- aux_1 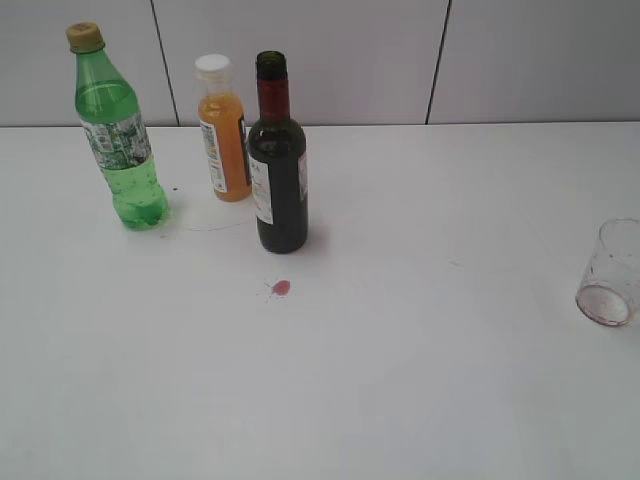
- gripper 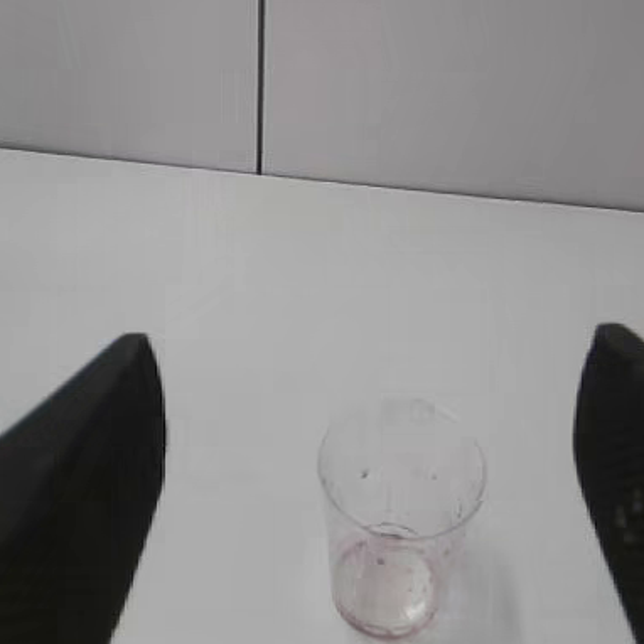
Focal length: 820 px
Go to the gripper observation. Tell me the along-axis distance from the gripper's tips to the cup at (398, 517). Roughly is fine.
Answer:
9 in
